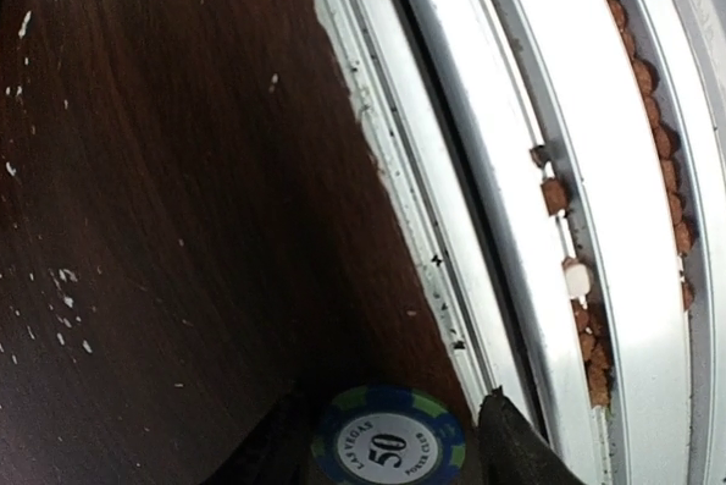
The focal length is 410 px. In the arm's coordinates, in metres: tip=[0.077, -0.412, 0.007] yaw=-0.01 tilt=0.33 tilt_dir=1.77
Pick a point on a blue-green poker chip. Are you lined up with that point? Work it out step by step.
Blue-green poker chip: at (383, 435)
Where the gripper would land: (395, 414)
Offset right in the picture ≈ -0.002 m
Offset up in the picture ≈ -0.001 m
Picture right, in the arm's axes = (cos(yaw), sin(yaw)) = (cos(-0.01), sin(-0.01)) = (1.000, -0.010)
Picture up, in the arm's axes = (-sin(yaw), cos(yaw)) = (0.010, 1.000)
Move = offset right · picture right + offset up · picture up = -0.002 · (1.000, -0.010) + (-0.001) · (0.010, 1.000) = (-0.002, -0.001) m
Goal = tip + move = (0.077, -0.412) + (-0.002, -0.001) = (0.075, -0.413) m
Distance to move = √((-0.002)² + (-0.001)²) = 0.002 m
Lined up (within 0.02 m)? 0.002 < 0.02, so yes
